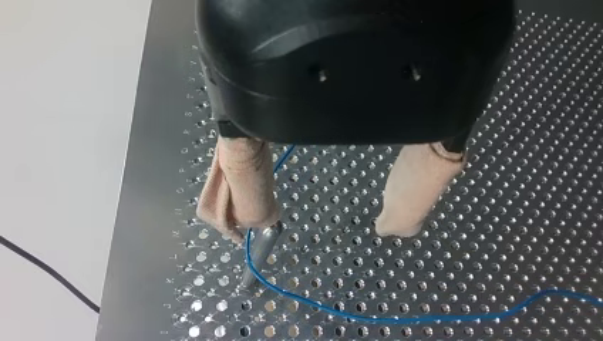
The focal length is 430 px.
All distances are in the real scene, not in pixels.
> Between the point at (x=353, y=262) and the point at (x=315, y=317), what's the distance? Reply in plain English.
Around 6.3 centimetres, point to point.
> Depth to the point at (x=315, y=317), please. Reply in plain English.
It's about 36.7 centimetres away.
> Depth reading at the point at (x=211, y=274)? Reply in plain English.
Roughly 36.3 centimetres.
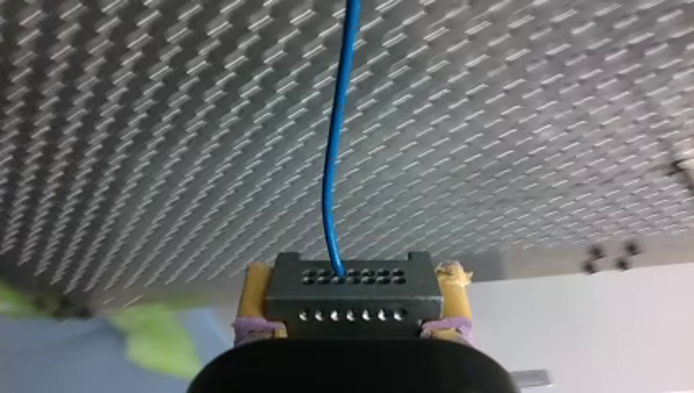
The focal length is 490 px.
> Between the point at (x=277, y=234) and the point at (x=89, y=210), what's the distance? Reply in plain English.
Around 12.6 centimetres, point to point.
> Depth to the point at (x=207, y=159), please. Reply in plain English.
It's about 28.9 centimetres away.
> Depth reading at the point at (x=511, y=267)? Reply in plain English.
Roughly 42.4 centimetres.
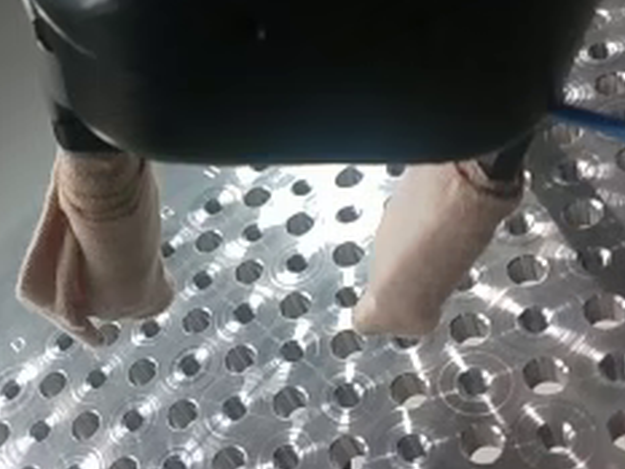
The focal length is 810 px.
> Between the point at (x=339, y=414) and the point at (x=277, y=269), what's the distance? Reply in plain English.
Around 4.9 centimetres, point to point.
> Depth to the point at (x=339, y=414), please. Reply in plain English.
It's about 18.6 centimetres away.
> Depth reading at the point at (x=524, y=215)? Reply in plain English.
Roughly 20.6 centimetres.
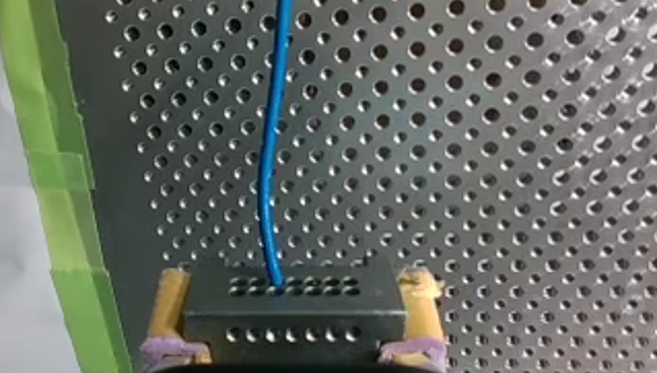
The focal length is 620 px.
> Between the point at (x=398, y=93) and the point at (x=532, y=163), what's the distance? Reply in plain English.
Around 8.6 centimetres, point to point.
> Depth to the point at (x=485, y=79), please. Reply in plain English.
It's about 33.7 centimetres away.
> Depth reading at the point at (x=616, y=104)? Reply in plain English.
Roughly 33.4 centimetres.
